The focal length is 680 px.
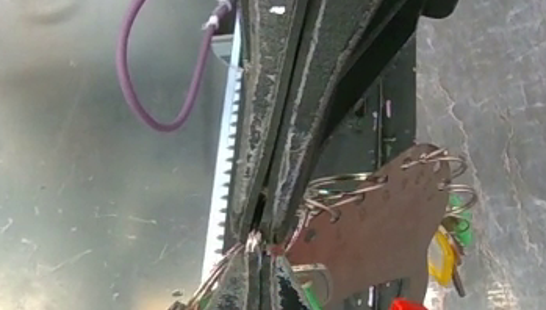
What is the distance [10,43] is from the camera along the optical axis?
26.50 inches

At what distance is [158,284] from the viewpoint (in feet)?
1.668

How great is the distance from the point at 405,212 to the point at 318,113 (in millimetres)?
71

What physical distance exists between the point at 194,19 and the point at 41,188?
0.667 feet

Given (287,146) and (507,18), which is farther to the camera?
(507,18)

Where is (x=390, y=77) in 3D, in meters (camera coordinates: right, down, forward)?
(0.094, -0.062, 0.545)

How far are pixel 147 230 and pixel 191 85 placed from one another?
135 mm

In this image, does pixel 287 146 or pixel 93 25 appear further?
pixel 93 25

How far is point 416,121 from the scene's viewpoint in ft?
1.696

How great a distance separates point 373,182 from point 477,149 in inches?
12.70

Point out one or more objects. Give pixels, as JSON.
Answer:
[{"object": "yellow tag", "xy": [443, 262]}]

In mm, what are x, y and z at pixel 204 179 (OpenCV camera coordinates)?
(-55, 20, 541)

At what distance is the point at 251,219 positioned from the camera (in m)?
0.155

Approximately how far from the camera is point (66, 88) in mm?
625

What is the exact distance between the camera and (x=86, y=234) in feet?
1.791

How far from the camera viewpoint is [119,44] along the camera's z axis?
63.0 cm

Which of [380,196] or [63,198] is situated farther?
[63,198]

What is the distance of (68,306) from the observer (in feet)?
1.707
